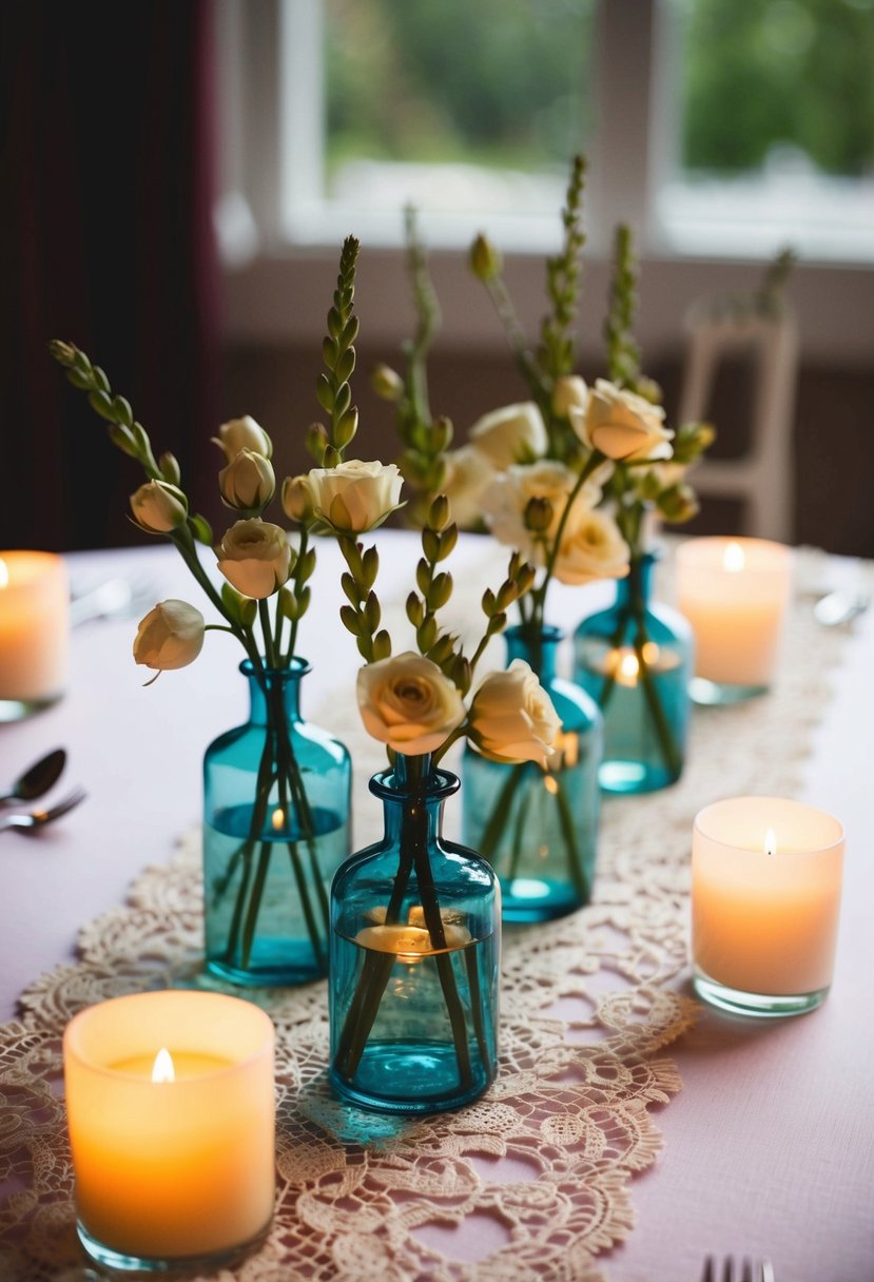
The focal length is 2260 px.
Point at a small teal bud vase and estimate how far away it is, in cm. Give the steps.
Position in the image: (413, 957)
Edge pixels: (410, 1111), (415, 758)
Apparent span = √((415 − 410)² + (1111 − 758)²) = 353 px
True span ≈ 12.3 cm
Depth = focal length × true span / apparent span = 2260 × 12.3 / 353 = 78.7 cm
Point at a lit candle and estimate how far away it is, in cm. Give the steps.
Position in the image: (170, 1125)
Edge pixels: (170, 1263), (172, 991)
Apparent span = √((172 − 170)² + (1263 − 991)²) = 272 px
True span ≈ 8.4 cm
Depth = focal length × true span / apparent span = 2260 × 8.4 / 272 = 69.8 cm
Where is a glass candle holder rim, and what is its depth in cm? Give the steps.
Position in the image: (166, 994)
Edge pixels: (63, 1037), (273, 1032)
Apparent span = √((273 − 63)² + (1037 − 1032)²) = 210 px
True span ≈ 6.6 cm
Depth = focal length × true span / apparent span = 2260 × 6.6 / 210 = 71.0 cm
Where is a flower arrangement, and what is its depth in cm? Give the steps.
Position in the image: (260, 609)
Edge pixels: (302, 973), (343, 250)
Apparent span = √((343 − 302)² + (973 − 250)²) = 724 px
True span ≈ 26.2 cm
Depth = focal length × true span / apparent span = 2260 × 26.2 / 724 = 81.8 cm
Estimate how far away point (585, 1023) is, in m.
0.857
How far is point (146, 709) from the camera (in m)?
1.188
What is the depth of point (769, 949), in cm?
85.8
